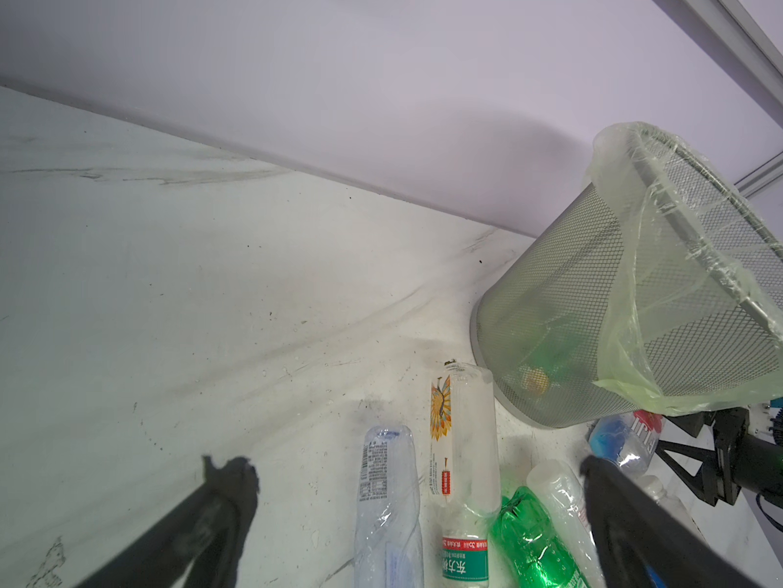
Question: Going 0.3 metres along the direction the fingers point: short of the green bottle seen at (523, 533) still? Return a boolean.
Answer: False

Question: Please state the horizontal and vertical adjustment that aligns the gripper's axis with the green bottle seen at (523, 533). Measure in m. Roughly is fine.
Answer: Right by 0.10 metres / down by 0.26 metres

